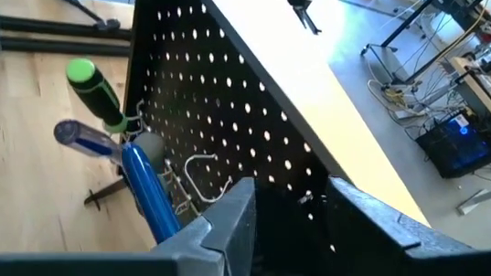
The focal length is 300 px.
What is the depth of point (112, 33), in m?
0.68
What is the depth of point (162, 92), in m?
0.31
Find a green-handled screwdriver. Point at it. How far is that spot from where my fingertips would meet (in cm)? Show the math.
Where the fingertips would meet: at (293, 189), depth ~ 10.9 cm
Green-handled screwdriver: at (95, 88), depth ~ 25.2 cm
Ahead = object depth - fingertip depth = 25.2 - 10.9 = 14.3 cm
Right of the fingertips ~ -15.6 cm
Down from the fingertips ~ -6.2 cm
Straight-line distance = sqrt(ahead**2 + right**2 + down**2) = sqrt(14.3**2 + (-15.6)**2 + (-6.2)**2) = 22.1 cm
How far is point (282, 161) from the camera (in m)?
0.21
